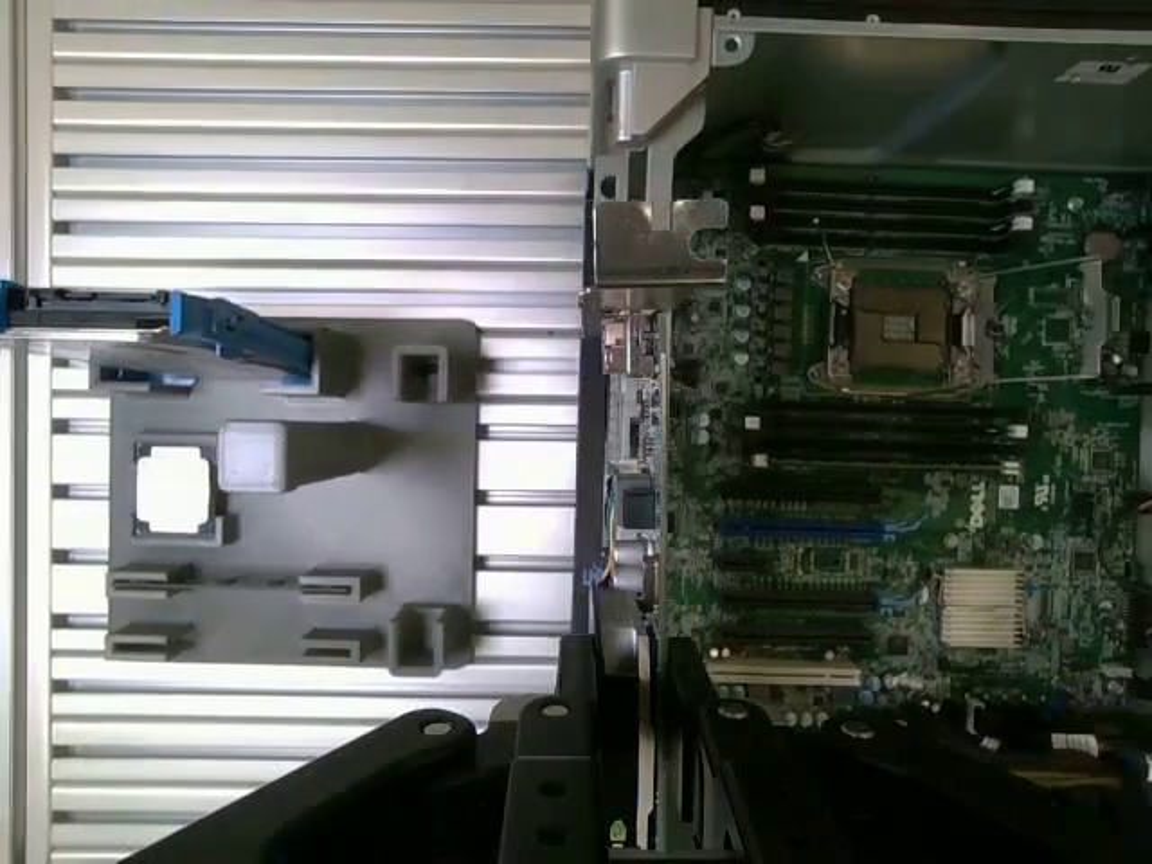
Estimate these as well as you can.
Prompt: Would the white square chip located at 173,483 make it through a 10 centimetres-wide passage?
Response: yes

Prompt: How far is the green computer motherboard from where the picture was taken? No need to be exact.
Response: around 40 centimetres

